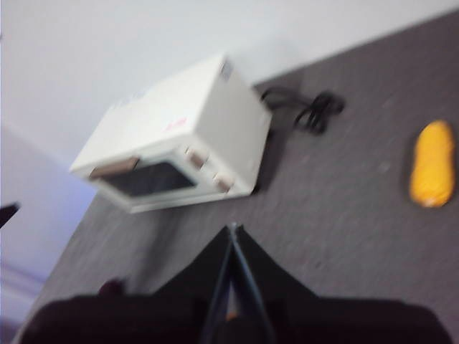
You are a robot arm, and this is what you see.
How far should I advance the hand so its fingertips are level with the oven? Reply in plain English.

0.361 meters from the fingertips.

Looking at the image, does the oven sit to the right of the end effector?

nope

